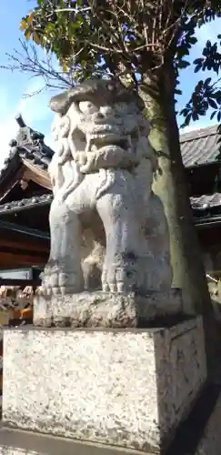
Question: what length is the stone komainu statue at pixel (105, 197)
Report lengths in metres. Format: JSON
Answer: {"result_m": 0.85}

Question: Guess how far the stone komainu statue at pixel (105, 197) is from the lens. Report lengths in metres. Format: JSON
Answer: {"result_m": 2.16}

